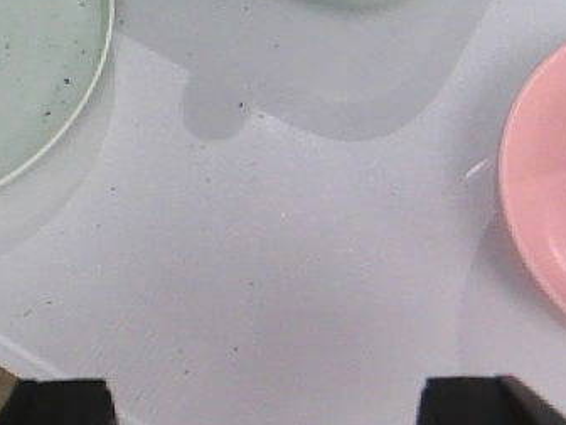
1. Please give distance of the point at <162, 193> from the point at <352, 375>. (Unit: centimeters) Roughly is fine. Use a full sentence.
The Euclidean distance from the point at <162, 193> to the point at <352, 375> measures 11 centimeters.
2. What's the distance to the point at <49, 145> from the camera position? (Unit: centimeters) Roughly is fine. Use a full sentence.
From the look of it, the point at <49, 145> is 33 centimeters from the camera.
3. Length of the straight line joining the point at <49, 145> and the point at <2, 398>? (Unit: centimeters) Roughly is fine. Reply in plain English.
Straight-line distance, the point at <49, 145> to the point at <2, 398>: 88 centimeters.
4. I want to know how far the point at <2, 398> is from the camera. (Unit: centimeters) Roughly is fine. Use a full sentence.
The camera is separated from the point at <2, 398> by 111 centimeters.
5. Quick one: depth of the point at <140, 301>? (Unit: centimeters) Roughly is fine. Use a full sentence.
From where the picture was taken, the point at <140, 301> is about 33 centimeters away.
